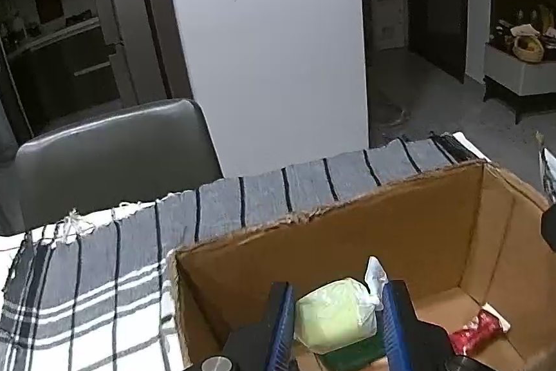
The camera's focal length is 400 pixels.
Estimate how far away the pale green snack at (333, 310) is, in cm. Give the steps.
Physical size ≈ 2.0 cm
Opposite edges: (323, 286), (347, 345)
Size in the image = √((347 − 323)² + (345 − 286)²) = 64 px
Depth = focal length × physical size ÷ size in the image = 400 × 2.0 ÷ 64 = 12.5 cm
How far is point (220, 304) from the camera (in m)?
0.256
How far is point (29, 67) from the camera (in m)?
2.438
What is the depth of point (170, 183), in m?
0.576
